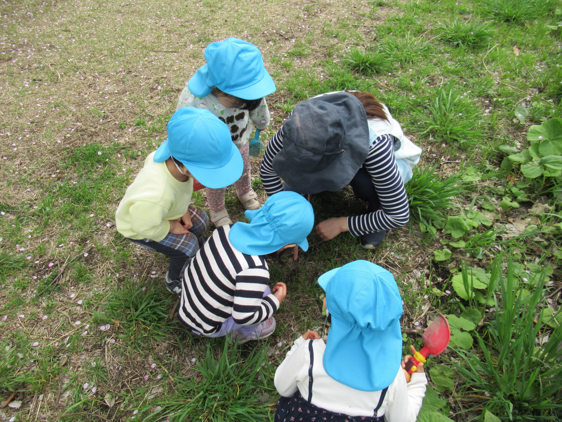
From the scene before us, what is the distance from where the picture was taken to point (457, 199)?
228 cm

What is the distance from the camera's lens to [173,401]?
1.55m

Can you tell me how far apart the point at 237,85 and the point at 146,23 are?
11.3 feet

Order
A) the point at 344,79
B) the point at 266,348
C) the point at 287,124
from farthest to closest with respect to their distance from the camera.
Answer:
1. the point at 344,79
2. the point at 266,348
3. the point at 287,124

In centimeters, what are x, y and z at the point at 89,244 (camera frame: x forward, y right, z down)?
(216, -131, 23)

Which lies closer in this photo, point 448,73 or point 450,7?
point 448,73

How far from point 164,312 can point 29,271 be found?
0.97 m

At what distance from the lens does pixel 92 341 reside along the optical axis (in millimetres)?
1780

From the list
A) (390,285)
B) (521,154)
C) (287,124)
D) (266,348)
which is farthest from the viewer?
(521,154)

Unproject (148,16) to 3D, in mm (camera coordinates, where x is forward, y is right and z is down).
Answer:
(4250, -1782, -2613)

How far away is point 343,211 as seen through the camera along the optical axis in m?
2.21

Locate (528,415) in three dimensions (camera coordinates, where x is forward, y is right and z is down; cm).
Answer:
(137, 107, 88)

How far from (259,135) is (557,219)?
7.21ft

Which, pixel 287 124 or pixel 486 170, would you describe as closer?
pixel 287 124

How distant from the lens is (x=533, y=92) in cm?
286

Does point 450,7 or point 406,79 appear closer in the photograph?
point 406,79

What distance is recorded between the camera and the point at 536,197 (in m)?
2.23

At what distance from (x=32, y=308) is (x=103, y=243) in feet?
1.74

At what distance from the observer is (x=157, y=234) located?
1.57m

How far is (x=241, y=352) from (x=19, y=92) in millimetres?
3451

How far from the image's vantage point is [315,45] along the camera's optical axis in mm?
3619

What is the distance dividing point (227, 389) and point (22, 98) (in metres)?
3.43

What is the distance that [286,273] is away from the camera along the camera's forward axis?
1998 mm
